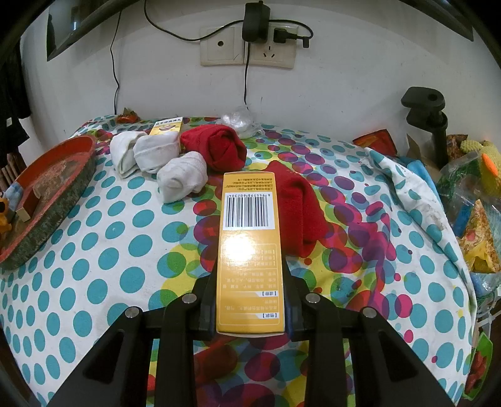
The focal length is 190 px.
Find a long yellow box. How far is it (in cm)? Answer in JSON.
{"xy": [247, 250], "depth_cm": 8.8}
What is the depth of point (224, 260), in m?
0.09
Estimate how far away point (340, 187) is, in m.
0.22
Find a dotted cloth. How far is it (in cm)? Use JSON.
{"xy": [110, 260], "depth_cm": 13.9}
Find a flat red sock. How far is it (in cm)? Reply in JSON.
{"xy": [297, 203], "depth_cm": 12.8}
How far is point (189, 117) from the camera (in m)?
0.36
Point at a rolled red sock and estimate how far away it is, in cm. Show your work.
Location: (216, 147)
Opposite edges: (205, 161), (228, 126)
Apparent span = sqrt((228 - 205)^2 + (161 - 126)^2) = 42 px
Real span: about 4.6 cm
Depth = focal length * real span / apparent span = 190 * 4.6 / 42 = 20.8 cm
